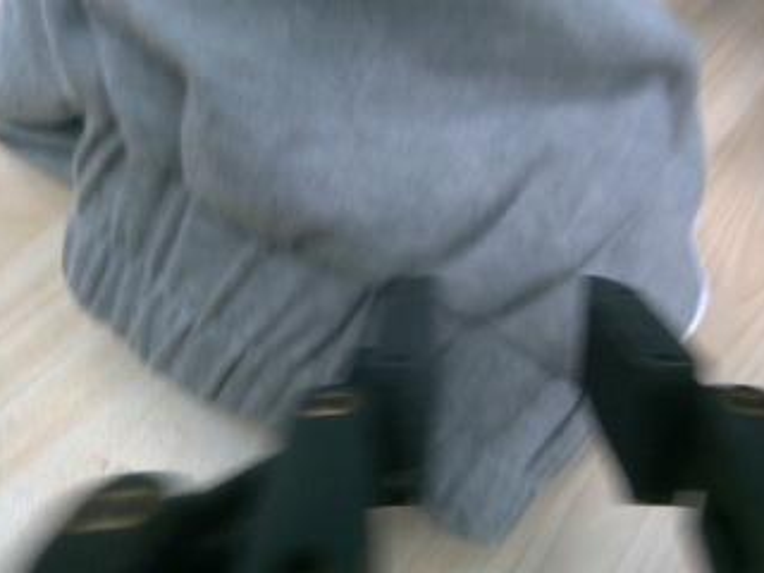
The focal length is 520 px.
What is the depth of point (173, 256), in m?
0.106
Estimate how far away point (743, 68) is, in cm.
23.6
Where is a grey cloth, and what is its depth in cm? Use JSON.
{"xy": [309, 149], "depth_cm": 9.6}
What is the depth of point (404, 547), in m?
0.121
